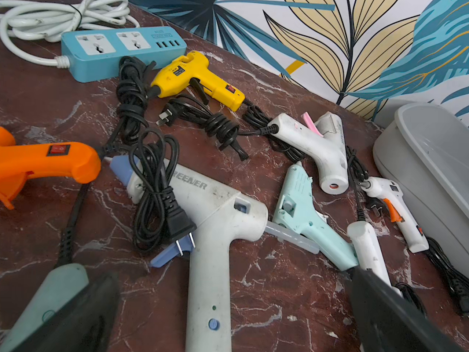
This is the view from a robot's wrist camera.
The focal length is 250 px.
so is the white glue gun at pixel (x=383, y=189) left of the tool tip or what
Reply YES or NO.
NO

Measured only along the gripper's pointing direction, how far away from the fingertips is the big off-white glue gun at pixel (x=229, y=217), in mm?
Approximately 120 mm.

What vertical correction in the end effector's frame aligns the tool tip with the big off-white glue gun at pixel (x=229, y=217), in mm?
Down by 81 mm.

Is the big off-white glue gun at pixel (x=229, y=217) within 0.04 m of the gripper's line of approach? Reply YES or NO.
NO

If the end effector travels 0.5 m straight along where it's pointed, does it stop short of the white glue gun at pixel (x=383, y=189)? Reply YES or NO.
NO

